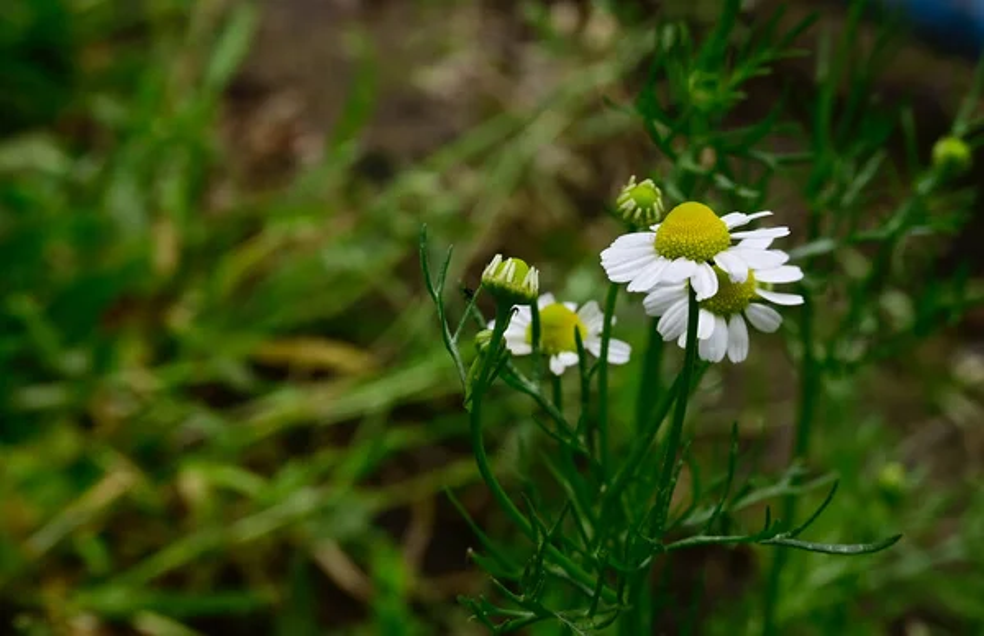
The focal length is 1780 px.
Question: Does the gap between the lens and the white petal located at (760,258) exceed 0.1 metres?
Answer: Yes

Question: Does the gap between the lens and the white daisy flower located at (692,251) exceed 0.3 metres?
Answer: No

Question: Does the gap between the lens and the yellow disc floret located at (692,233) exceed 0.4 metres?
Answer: No

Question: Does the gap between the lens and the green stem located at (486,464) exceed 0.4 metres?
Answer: No

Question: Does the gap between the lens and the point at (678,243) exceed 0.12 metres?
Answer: Yes

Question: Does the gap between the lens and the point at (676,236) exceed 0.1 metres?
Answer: Yes

